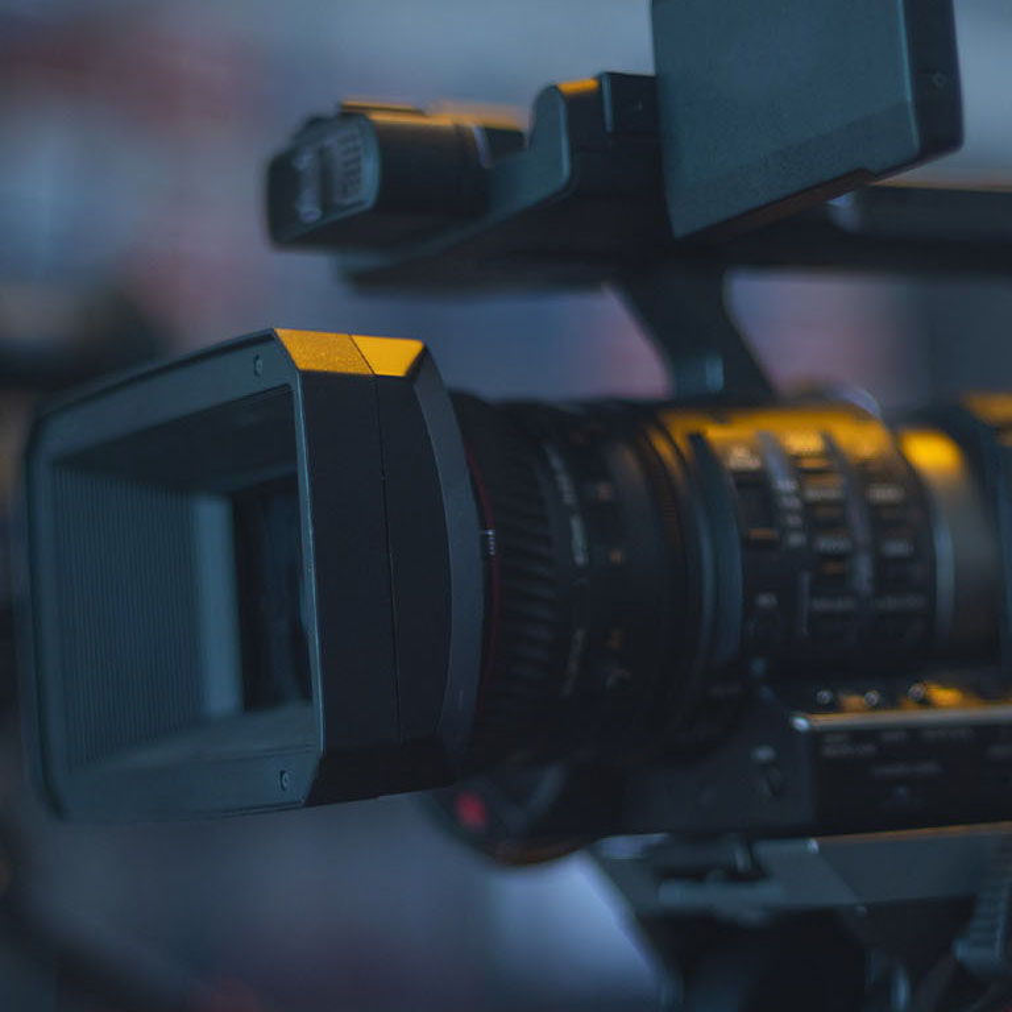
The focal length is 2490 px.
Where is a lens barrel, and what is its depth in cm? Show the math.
Pixel: (700, 567)
Edge pixels: (486, 598), (984, 523)
Size in the image = √((984 − 486)² + (598 − 523)²) = 504 px
Real size ≈ 13.3 cm
Depth = focal length × real size ÷ size in the image = 2490 × 13.3 ÷ 504 = 65.7 cm
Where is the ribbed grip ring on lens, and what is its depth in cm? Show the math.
Pixel: (514, 584)
Edge pixels: (504, 413), (522, 747)
Size in the image = √((522 − 504)² + (747 − 413)²) = 334 px
Real size ≈ 8.5 cm
Depth = focal length × real size ÷ size in the image = 2490 × 8.5 ÷ 334 = 63.4 cm
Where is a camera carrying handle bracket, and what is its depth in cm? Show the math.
Pixel: (695, 332)
Edge pixels: (647, 269), (747, 402)
Size in the image = √((747 − 647)² + (402 − 269)²) = 166 px
Real size ≈ 4.8 cm
Depth = focal length × real size ÷ size in the image = 2490 × 4.8 ÷ 166 = 72.0 cm
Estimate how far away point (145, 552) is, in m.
0.698
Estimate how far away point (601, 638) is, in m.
0.643
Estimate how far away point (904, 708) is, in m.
0.657
